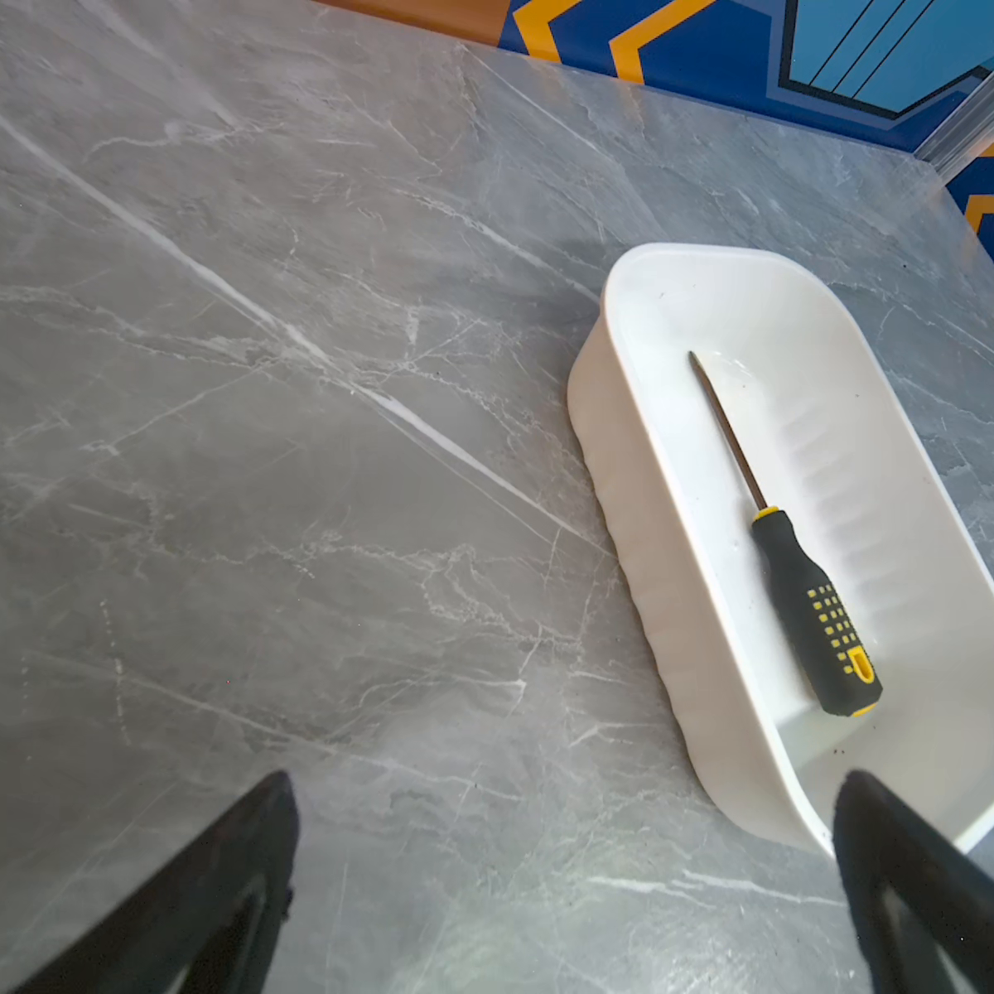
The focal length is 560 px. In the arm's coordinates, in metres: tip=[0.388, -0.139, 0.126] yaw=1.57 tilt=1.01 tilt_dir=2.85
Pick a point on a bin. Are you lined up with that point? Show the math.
Bin: at (653, 561)
Where the gripper would land if lowered vertically: (431, 808)
Gap right in the picture ≈ 0.072 m
Gap up in the picture ≈ 0.080 m
Picture right, in the arm's axes = (cos(yaw), sin(yaw)) = (cos(1.57), sin(1.57)) = (0.001, 1.000)
Picture up, in the arm's axes = (-sin(yaw), cos(yaw)) = (-1.000, 0.001)
Move = gap right * picture right + gap up * picture up = 0.072 * (0.001, 1.000) + 0.080 * (-1.000, 0.001) = (-0.080, 0.072) m
Goal = tip + move = (0.388, -0.139) + (-0.080, 0.072) = (0.308, -0.067) m
Distance to move = sqrt((-0.080)^2 + 0.072^2) = 0.108 m
Lined up (within 0.02 m)? 0.108 >= 0.02, so no
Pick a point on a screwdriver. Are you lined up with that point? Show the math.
Screwdriver: at (811, 603)
Where the gripper would land if lowered vertically: (431, 808)
Gap right in the picture ≈ 0.169 m
Gap up in the picture ≈ 0.079 m
Picture right, in the arm's axes = (cos(yaw), sin(yaw)) = (cos(1.57), sin(1.57)) = (0.001, 1.000)
Picture up, in the arm's axes = (-sin(yaw), cos(yaw)) = (-1.000, 0.001)
Move = gap right * picture right + gap up * picture up = 0.169 * (0.001, 1.000) + 0.079 * (-1.000, 0.001) = (-0.079, 0.169) m
Goal = tip + move = (0.388, -0.139) + (-0.079, 0.169) = (0.309, 0.030) m
Distance to move = sqrt((-0.079)^2 + 0.169^2) = 0.187 m
Lined up (within 0.02 m)? 0.187 >= 0.02, so no
